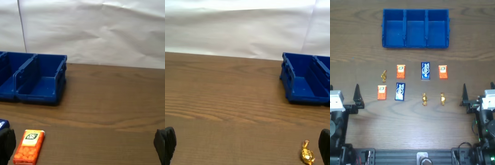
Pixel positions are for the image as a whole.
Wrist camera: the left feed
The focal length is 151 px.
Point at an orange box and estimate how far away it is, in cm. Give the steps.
Position in the image: (29, 146)
Edges: (19, 144), (40, 151)
Size in the image = √((40 - 19)² + (151 - 144)²) = 22 px
Physical size ≈ 3.9 cm
Distance = focal length · physical size / size in the image = 151 · 3.9 / 22 = 26.8 cm
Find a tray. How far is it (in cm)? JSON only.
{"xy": [4, 75], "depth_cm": 46.2}
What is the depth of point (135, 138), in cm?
30.7
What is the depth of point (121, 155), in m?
0.271
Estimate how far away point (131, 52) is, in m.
0.581
